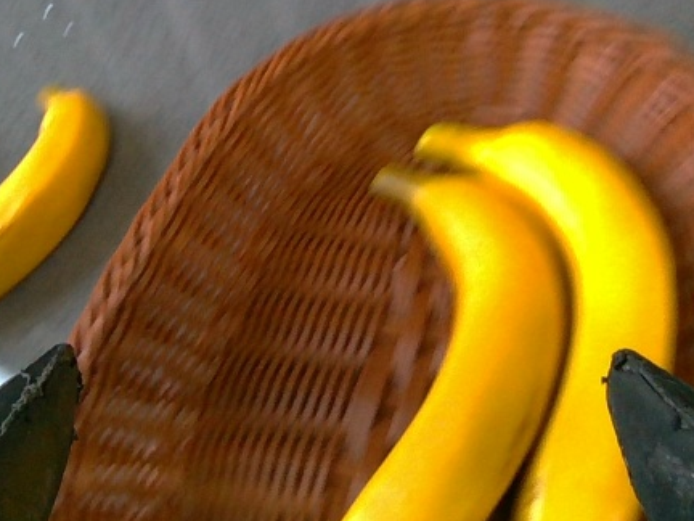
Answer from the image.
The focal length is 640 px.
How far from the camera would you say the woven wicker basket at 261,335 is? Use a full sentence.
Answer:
In camera coordinates, the woven wicker basket at 261,335 has a depth of 0.282 m.
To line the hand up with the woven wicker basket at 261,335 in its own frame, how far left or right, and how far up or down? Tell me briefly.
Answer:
It's 0.022 m to the left and 0.114 m down.
